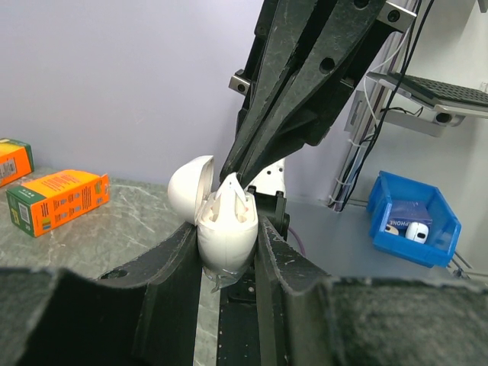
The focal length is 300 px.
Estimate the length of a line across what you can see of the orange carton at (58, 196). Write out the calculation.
Real size ≈ 9.4 cm
Edges: (51, 175), (68, 221)
Size in the image = √((68 − 51)² + (221 − 175)²) = 49 px
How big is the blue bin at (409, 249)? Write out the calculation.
Real size ≈ 22.7 cm
Edges: (366, 207), (458, 235)
Size in the image = √((458 − 366)² + (235 − 207)²) = 96 px
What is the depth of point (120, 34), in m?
0.641
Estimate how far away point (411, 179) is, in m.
0.829
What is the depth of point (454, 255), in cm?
71.4
